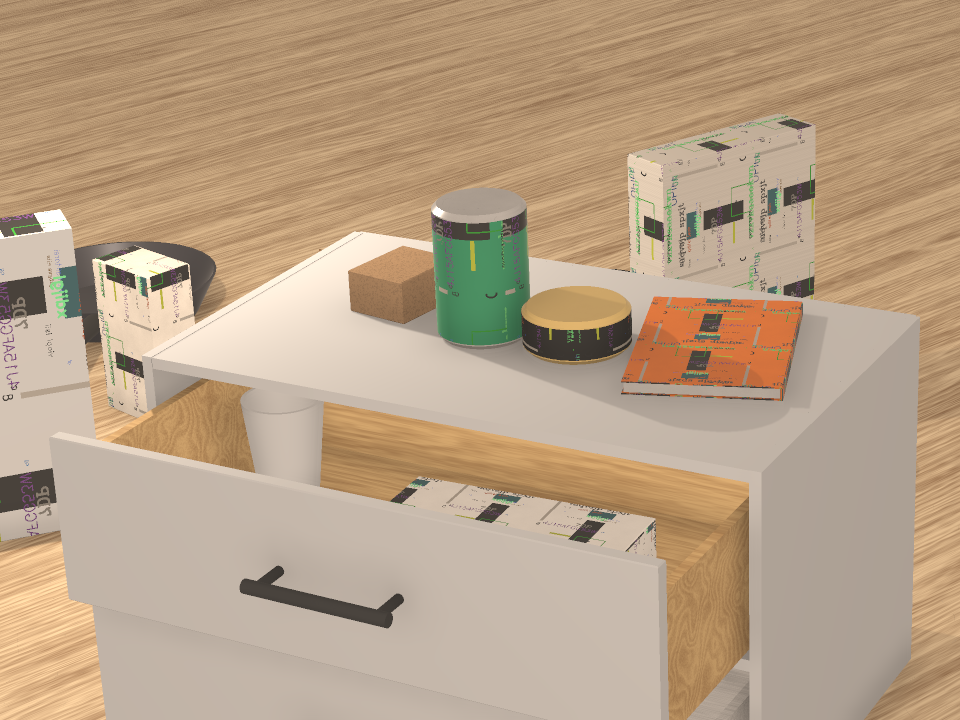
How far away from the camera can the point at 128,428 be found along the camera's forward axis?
6.064 feet

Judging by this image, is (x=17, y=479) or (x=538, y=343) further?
(x=17, y=479)

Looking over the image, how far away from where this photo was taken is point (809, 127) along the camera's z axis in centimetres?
239.4

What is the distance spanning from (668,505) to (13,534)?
704 mm

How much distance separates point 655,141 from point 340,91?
1.833 feet

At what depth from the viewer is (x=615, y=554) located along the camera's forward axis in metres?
1.561

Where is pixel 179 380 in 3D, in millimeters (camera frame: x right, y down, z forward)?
(-240, 16, 1919)

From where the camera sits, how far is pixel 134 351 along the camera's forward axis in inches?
98.63

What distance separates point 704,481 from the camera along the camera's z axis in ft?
6.181

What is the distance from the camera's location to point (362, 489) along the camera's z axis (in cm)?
198.1

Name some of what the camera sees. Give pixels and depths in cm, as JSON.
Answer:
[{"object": "book", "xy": [714, 349], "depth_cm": 181.8}, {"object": "cup", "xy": [284, 435], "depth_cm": 191.2}]

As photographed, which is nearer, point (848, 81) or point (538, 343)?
point (538, 343)

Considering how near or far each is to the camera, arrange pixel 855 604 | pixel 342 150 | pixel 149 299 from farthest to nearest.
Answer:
1. pixel 342 150
2. pixel 149 299
3. pixel 855 604

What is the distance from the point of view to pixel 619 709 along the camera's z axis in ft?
5.249

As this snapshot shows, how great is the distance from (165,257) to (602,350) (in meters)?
0.806

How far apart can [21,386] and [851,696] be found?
2.738ft

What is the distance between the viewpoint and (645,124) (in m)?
3.430

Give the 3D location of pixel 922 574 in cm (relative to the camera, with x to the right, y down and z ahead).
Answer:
(39.4, 19.1, 214.0)
